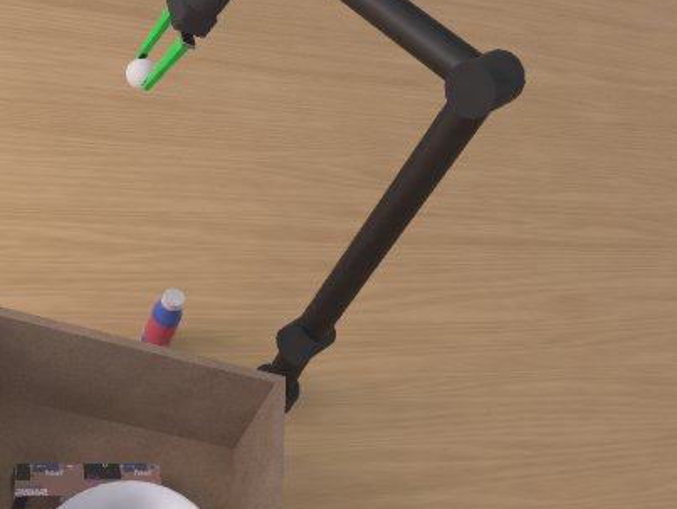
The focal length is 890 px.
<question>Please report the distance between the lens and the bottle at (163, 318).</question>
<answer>About 122.3 cm</answer>
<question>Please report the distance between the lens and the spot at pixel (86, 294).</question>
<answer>About 129.3 cm</answer>
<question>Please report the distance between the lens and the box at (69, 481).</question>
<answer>About 104.6 cm</answer>
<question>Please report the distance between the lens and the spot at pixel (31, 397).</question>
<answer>About 112.7 cm</answer>
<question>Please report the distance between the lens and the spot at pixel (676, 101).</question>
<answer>About 252.1 cm</answer>
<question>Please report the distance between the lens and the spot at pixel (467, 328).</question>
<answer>About 158.0 cm</answer>
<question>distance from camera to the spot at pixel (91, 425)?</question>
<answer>About 115.2 cm</answer>
